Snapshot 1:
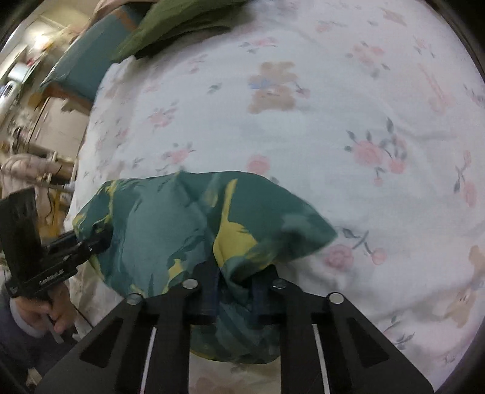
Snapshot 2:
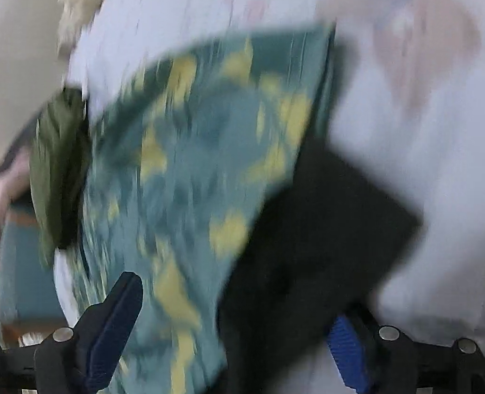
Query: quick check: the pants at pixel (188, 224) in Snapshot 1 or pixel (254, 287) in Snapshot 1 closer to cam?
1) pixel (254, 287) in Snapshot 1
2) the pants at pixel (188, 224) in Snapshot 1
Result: 1)
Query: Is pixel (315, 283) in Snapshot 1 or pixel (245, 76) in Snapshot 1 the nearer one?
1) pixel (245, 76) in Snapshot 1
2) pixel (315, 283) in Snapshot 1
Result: 2)
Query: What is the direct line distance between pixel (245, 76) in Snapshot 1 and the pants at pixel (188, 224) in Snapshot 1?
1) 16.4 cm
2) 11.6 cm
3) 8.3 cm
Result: 1)
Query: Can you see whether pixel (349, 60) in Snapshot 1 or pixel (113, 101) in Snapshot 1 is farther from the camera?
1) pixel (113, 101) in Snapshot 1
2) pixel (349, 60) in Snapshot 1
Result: 1)
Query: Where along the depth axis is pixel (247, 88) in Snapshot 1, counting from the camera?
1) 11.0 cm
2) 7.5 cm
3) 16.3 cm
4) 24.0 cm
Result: 3)
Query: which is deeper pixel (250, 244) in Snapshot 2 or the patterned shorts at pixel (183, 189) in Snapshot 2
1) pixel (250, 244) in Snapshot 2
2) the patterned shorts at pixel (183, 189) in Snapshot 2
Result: 2)
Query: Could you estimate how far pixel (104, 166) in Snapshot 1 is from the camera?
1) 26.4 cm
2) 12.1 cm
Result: 1)
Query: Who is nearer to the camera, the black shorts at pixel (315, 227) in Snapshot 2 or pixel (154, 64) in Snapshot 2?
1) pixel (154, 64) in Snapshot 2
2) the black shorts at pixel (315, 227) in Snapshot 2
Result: 2)
